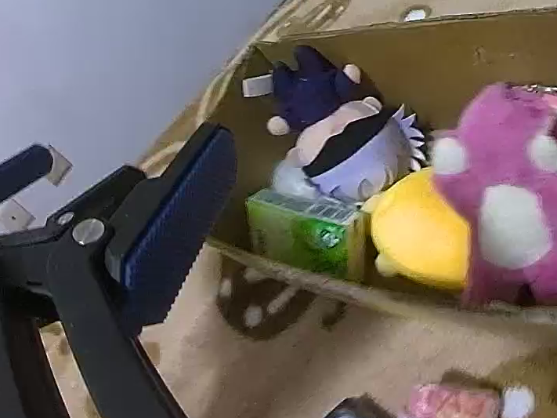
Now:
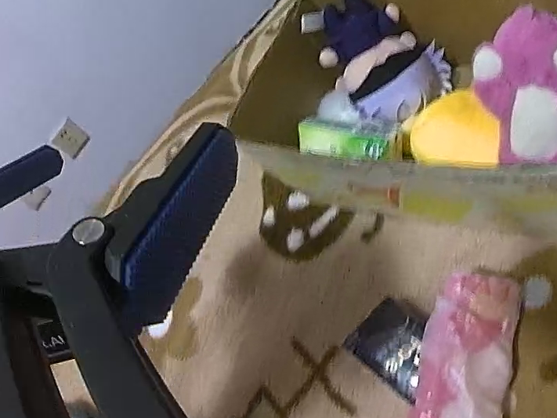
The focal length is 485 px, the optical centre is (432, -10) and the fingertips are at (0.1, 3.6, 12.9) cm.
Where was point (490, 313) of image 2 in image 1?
out of view
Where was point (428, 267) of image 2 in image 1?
[394, 366]
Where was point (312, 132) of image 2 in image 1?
[261, 210]
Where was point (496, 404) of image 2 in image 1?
out of view
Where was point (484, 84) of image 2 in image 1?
[447, 179]
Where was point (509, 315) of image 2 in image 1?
out of view
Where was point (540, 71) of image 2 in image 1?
[513, 168]
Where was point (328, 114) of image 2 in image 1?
[282, 186]
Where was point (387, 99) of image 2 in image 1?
[346, 176]
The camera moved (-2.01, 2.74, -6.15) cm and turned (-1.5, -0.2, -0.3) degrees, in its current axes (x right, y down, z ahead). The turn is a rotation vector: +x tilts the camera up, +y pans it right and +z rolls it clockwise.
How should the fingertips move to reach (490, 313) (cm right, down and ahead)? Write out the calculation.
In image 1: out of view, so can't triangulate
Depth ≈ 23.0 cm
Right of the camera ≈ 3.3 cm
Down from the camera ≈ 18.3 cm
Offset = (right, down, depth) − fingertips = (3.3, 18.3, 23.0) − (0.1, 3.6, 12.9) = (3.2, 14.7, 10.1) cm
Between the fingers? no
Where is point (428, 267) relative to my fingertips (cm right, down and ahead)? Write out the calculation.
In image 1: (394, 366)
Lens distortion: too large to triangulate
Depth ≈ 29.1 cm
Right of the camera ≈ -0.3 cm
Down from the camera ≈ 18.8 cm
Offset = (right, down, depth) − fingertips = (-0.3, 18.8, 29.1) − (0.1, 3.6, 12.9) = (-0.4, 15.2, 16.2) cm
Between the fingers? no
